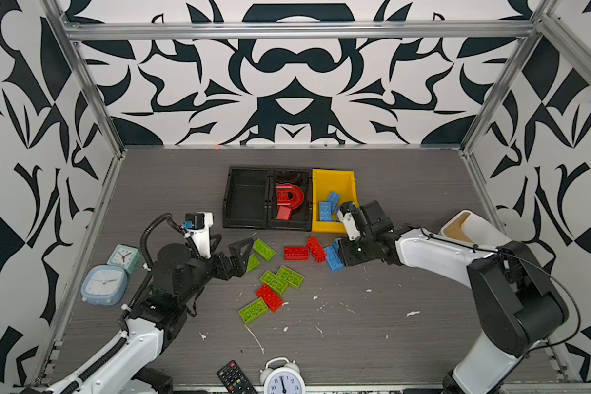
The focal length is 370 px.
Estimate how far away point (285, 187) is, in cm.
112.0
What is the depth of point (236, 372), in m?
0.792
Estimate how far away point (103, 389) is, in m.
0.472
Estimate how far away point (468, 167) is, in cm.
124.8
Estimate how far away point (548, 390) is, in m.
0.794
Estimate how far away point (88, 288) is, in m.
0.890
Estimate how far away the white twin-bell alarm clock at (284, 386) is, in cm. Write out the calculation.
Endpoints: (263, 391), (304, 381)
Physical size ≈ 8.8 cm
Apparent size = √((304 - 263)² + (391 - 381)²) = 42 px
Depth = focal length · physical size / apparent size = 370 · 8.8 / 42 = 77.5 cm
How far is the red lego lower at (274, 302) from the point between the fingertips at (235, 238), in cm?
19.3
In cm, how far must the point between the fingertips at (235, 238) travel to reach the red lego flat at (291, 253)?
20.9
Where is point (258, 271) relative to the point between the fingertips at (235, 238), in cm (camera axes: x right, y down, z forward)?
4.7, 10.2, 11.5
